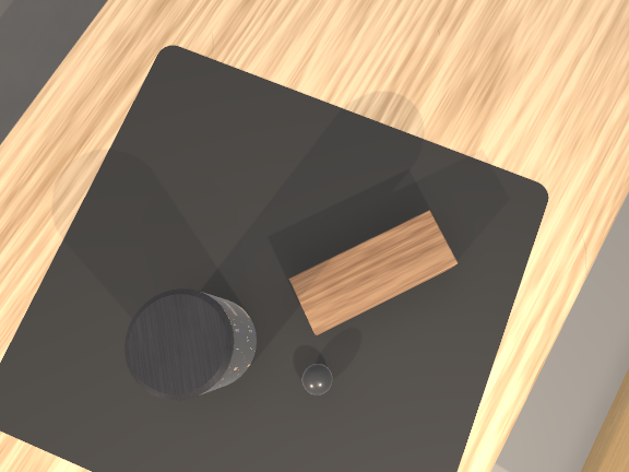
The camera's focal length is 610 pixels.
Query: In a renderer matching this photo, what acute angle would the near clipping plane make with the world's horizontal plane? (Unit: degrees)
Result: 10
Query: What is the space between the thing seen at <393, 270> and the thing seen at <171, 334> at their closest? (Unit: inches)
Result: 1.8
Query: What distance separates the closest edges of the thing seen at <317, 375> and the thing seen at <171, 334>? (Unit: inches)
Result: 1.7
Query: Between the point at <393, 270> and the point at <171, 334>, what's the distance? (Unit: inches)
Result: 7.0
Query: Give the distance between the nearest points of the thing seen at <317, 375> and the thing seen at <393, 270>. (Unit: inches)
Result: 0.9
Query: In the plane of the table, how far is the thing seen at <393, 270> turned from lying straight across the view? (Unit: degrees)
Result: 25
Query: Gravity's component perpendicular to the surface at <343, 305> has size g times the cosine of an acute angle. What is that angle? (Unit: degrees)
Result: 0
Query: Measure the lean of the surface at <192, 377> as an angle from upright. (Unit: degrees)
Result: 90
